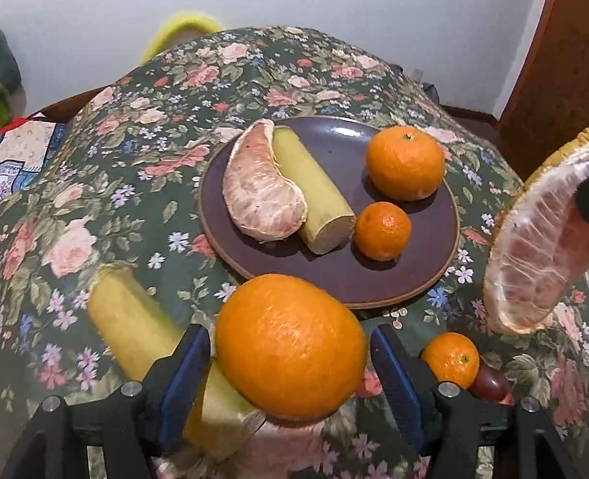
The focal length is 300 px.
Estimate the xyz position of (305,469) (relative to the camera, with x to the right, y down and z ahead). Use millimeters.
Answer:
(5, 102, 105)

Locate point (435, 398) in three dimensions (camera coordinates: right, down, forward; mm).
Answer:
(39, 44, 67)

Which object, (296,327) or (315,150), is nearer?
(296,327)

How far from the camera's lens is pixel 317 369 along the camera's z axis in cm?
9.5

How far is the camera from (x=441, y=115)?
1.498 ft

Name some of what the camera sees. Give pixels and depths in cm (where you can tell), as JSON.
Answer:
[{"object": "small mandarin", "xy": [383, 230], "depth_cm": 17.1}, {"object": "door", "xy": [583, 61]}, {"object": "big orange", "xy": [291, 345], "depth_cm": 9.6}, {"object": "dark plate", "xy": [334, 280], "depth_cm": 17.8}, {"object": "pomelo wedge", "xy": [262, 196], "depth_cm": 18.0}, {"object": "dark red fruit", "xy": [491, 385], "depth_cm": 12.4}]

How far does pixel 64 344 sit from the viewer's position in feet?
0.403

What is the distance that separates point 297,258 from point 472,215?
0.549 feet

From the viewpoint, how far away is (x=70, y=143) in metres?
0.369

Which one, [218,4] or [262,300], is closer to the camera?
[262,300]

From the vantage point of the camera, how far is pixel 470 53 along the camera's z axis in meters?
1.398

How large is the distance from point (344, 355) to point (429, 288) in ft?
0.345

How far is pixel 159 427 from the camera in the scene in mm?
59

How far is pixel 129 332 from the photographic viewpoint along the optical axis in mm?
116

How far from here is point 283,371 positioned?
9.4 cm

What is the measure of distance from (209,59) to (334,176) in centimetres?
37.8

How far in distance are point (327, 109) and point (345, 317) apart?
315 millimetres
